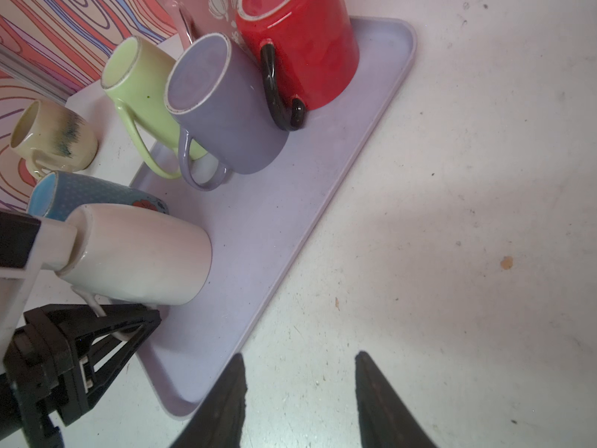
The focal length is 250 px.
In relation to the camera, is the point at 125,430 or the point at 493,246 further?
the point at 125,430

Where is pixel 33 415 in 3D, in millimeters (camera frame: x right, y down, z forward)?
(-158, 107, 146)

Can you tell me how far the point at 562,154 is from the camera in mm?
156

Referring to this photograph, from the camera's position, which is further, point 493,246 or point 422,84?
point 422,84

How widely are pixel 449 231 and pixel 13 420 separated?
0.303 meters

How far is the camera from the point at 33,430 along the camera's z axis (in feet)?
0.481

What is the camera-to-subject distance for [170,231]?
221 millimetres

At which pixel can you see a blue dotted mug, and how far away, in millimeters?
(98,195), 244 millimeters

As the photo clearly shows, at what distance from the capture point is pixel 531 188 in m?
0.158

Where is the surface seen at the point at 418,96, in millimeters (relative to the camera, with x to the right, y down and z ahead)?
(98, -99, 207)

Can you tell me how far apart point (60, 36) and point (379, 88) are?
0.667 metres

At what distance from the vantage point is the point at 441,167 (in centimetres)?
18.5

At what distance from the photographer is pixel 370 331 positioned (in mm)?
176

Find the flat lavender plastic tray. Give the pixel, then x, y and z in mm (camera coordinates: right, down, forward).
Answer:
(300,186), at (1, -33, 231)

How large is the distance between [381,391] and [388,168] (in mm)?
163

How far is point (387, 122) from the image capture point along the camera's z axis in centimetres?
21.3

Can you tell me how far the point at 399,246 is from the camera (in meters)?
0.182

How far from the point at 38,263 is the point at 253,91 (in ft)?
0.615

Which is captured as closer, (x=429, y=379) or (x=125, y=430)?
(x=429, y=379)
